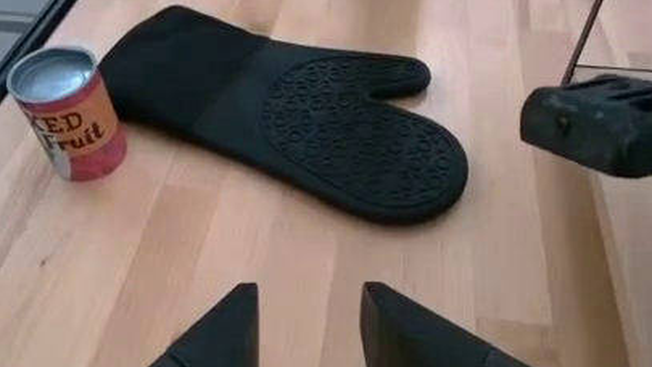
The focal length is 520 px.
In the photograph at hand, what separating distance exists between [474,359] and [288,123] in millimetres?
368

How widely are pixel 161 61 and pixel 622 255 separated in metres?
0.380

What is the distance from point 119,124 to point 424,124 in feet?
0.796

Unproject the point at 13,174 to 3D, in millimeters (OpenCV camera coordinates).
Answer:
(-256, -8, 405)

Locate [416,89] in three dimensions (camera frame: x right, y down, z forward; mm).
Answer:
(76, -80, 473)

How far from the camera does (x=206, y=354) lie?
6.8 centimetres

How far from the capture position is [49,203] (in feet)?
1.265

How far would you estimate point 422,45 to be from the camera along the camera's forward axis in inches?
20.65

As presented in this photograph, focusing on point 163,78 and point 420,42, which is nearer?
point 163,78

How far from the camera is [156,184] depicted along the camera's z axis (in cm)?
40.2

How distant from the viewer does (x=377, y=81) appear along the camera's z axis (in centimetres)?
46.8

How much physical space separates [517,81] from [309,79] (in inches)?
7.24

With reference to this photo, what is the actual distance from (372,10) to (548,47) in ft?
0.563

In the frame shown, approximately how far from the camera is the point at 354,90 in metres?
0.459

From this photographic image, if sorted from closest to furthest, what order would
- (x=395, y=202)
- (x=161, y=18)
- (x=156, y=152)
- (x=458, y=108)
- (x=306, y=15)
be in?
(x=395, y=202) → (x=156, y=152) → (x=458, y=108) → (x=161, y=18) → (x=306, y=15)

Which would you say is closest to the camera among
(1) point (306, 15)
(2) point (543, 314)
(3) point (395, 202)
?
(2) point (543, 314)

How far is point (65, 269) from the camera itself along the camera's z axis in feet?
1.139

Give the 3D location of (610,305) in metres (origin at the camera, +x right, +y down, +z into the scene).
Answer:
(0.179, 0.078, 0.347)

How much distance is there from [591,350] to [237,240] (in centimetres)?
23.3

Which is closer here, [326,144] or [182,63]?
[326,144]

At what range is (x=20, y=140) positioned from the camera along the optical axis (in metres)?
0.430

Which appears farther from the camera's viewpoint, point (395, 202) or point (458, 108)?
point (458, 108)

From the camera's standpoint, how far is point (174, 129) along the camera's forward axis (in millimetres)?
426
